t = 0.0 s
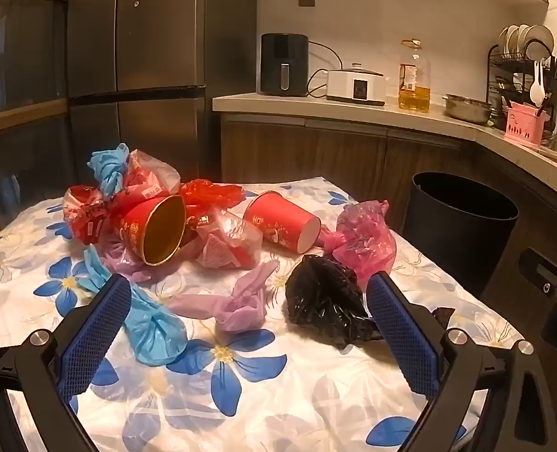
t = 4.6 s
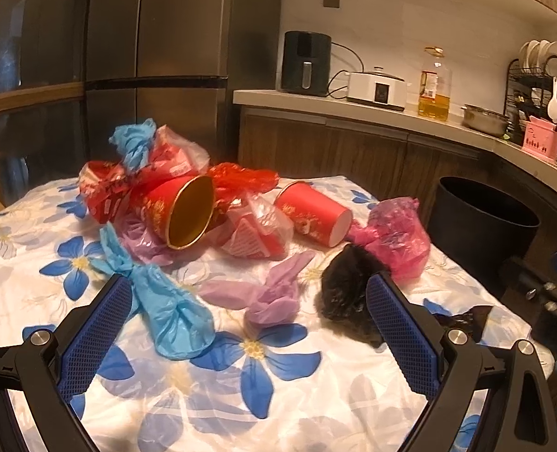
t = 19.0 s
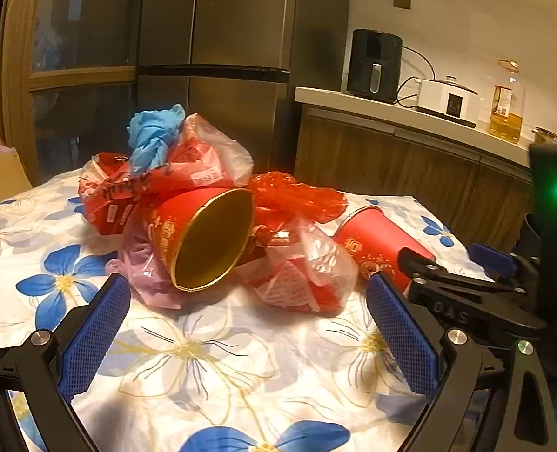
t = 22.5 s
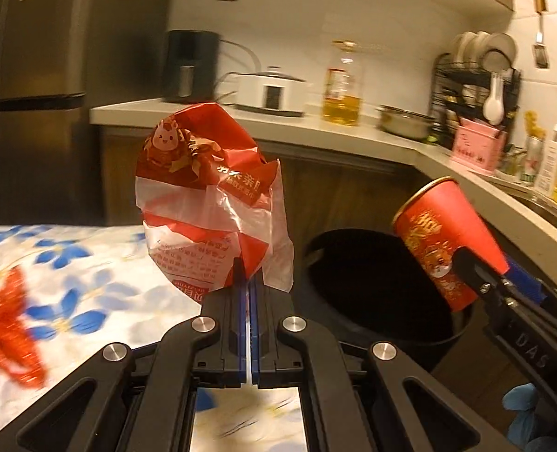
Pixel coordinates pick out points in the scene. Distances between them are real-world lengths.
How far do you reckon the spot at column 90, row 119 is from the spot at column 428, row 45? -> approx. 1499 millimeters
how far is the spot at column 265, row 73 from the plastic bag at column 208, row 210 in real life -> approx. 964 millimeters
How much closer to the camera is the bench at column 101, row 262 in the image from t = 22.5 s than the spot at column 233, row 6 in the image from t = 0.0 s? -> 595 millimeters
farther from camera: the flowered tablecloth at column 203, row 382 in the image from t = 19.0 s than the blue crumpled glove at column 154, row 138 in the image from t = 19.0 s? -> no
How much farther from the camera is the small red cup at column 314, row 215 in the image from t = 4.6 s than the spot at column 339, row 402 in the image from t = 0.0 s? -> 138 millimeters
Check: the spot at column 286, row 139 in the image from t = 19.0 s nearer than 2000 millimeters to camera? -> yes
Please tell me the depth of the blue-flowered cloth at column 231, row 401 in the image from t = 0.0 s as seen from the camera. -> approx. 198 millimeters
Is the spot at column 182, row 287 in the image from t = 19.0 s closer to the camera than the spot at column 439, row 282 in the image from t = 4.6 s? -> yes
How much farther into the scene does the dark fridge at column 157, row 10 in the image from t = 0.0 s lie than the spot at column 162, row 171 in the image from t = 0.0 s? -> approx. 386 millimeters
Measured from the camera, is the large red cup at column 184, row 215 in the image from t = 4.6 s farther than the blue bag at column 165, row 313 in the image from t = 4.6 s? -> yes
